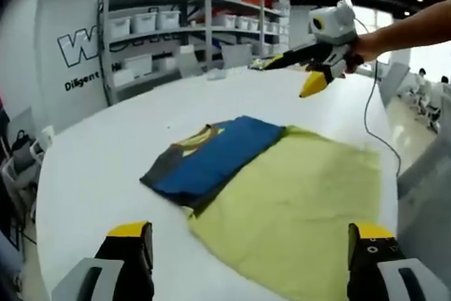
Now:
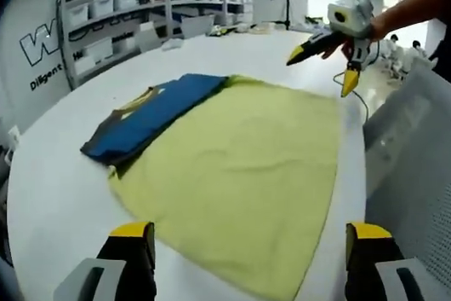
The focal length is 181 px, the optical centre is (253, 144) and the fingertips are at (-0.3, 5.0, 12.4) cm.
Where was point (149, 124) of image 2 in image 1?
[217, 167]
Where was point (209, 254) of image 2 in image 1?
[285, 286]
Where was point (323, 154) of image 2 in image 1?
[368, 207]
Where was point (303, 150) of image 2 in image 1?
[354, 204]
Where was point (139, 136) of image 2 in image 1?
[210, 179]
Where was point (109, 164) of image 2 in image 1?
[183, 205]
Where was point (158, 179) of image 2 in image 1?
[238, 225]
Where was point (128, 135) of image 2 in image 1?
[197, 176]
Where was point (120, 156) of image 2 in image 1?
[196, 198]
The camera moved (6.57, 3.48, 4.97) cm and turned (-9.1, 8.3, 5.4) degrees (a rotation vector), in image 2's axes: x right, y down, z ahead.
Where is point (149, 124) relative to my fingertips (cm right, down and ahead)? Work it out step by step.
Same point in image 1: (217, 167)
Lens distortion: too large to triangulate
Estimated depth ≈ 27.1 cm
Right of the camera ≈ -17.6 cm
Down from the camera ≈ -3.5 cm
Offset = (right, down, depth) − fingertips = (-17.6, -3.5, 27.1) − (-0.3, 5.0, 12.4) = (-17.3, -8.5, 14.7) cm
Between the fingers? no
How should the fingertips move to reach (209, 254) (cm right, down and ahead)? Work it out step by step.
Same point in image 1: (285, 286)
Lens distortion: too large to triangulate
Estimated depth ≈ 13.3 cm
Right of the camera ≈ -3.7 cm
Down from the camera ≈ 9.5 cm
Offset = (right, down, depth) − fingertips = (-3.7, 9.5, 13.3) − (-0.3, 5.0, 12.4) = (-3.4, 4.5, 0.9) cm
Between the fingers? no
